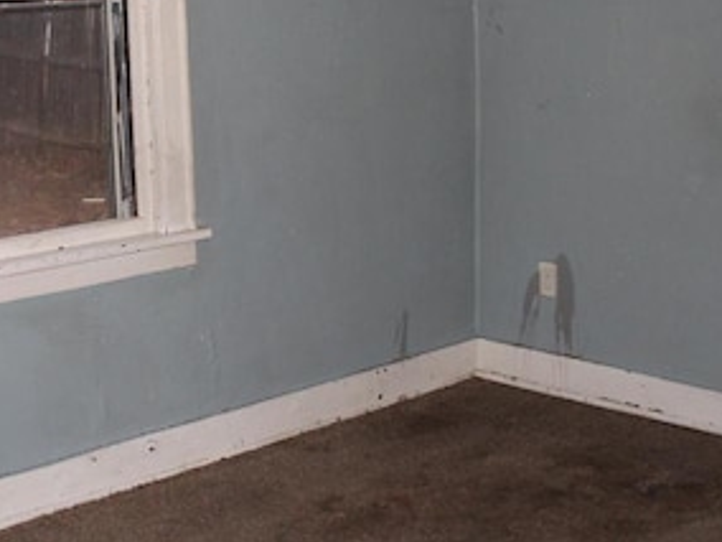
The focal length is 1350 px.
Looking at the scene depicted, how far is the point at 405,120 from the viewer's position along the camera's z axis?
4451mm

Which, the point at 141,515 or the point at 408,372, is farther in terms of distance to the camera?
the point at 408,372

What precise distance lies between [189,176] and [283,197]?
0.38m

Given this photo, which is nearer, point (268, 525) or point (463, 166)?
point (268, 525)

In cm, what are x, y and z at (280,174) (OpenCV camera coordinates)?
(-24, -29, 410)

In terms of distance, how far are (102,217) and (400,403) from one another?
1303 millimetres

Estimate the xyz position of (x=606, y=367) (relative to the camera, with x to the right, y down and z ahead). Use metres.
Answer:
(0.79, 0.31, 4.52)

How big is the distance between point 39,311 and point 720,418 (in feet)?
6.90

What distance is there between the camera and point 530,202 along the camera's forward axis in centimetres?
462

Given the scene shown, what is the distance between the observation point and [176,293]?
12.7 ft

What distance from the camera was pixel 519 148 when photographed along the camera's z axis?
462 cm

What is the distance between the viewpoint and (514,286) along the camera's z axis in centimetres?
472

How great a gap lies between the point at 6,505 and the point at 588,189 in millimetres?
2114

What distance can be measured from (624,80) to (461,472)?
1.34m

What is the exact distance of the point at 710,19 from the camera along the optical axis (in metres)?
4.11

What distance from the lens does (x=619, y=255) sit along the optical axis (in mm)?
4437

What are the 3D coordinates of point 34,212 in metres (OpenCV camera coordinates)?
(-0.88, -0.16, 3.56)

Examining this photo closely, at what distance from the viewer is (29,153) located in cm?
351

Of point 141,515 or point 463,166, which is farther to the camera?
point 463,166

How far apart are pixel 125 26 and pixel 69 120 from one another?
31cm

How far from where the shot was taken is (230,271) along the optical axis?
13.1 ft
